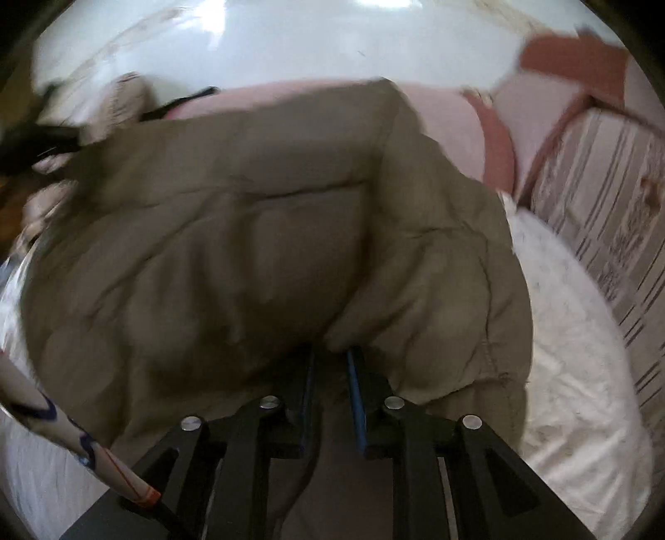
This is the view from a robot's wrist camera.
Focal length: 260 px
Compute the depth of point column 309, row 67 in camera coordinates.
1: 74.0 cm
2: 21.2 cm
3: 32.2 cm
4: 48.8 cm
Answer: 4
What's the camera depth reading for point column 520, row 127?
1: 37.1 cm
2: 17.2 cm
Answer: 1
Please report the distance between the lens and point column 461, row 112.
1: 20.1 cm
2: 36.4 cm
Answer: 2
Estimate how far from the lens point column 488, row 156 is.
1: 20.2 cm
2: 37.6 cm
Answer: 2
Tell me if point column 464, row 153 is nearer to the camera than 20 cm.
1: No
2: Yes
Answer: 1
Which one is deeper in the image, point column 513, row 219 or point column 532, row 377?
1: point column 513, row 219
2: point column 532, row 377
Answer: 1
